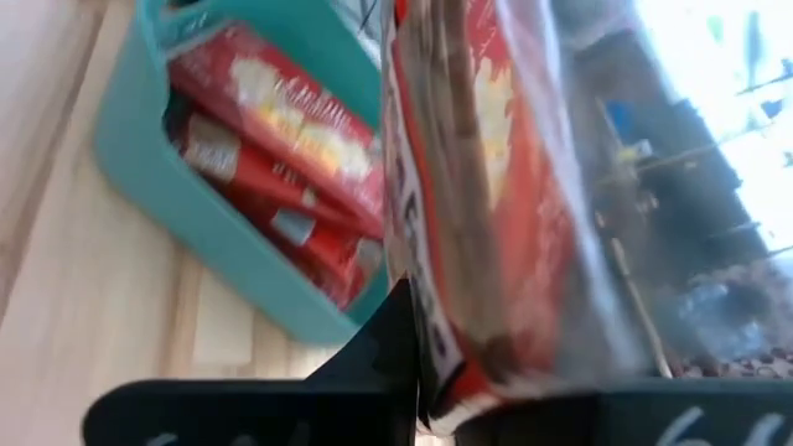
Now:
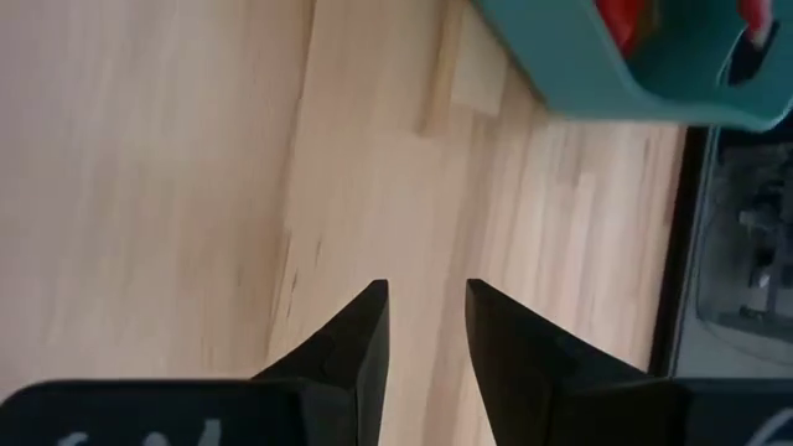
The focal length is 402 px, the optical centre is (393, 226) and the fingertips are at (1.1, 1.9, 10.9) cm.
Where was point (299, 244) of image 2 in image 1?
out of view
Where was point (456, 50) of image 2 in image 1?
[196, 309]
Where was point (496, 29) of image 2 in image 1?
[235, 287]
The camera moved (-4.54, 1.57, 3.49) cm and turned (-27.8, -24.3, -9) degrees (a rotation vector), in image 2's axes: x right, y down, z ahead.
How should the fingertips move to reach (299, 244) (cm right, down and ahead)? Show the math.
Same point in image 1: out of view, so can't triangulate
Depth: about 21.0 cm
Right of the camera = (x - centre x) * depth / focal length = (299 - 393) * 21.0 / 402 = -4.9 cm
Down from the camera = (y - centre y) * depth / focal length = (244 - 226) * 21.0 / 402 = 0.9 cm
From the fingertips = (right, down, depth) - fingertips = (-4.9, 0.9, 21.0) - (1.1, 1.9, 10.9) = (-6.0, -1.0, 10.1) cm
Between the fingers? no
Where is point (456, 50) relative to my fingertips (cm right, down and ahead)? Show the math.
Same point in image 1: (196, 309)
Lens distortion: small
Without the rotation = (196, 309) rotated by (27.8, 24.3, 9) degrees = (385, 92)
Disparity in x = 385 - 456 = -71 px
Pixels from centre = 385 - 393 = -8 px
Depth = (focal length * move right - pixels from centre * move ahead) / disparity = (402 * (-4.54) - (-8) * 3.49) / (-71) = (-1825.08 - (-27.92)) / (-71) = -1797.16 / (-71) = 25.3 cm
Right of the camera = (x - centre x) * depth / focal length = (456 - 393) * 25.3 / 402 = 4.0 cm
Down from the camera = (y - centre y) * depth / focal length = (50 - 226) * 25.3 / 402 = -11.1 cm
From the fingertips = (right, down, depth) - fingertips = (4.0, -11.1, 25.3) - (1.1, 1.9, 10.9) = (2.9, -13.0, 14.4) cm
Between the fingers? no
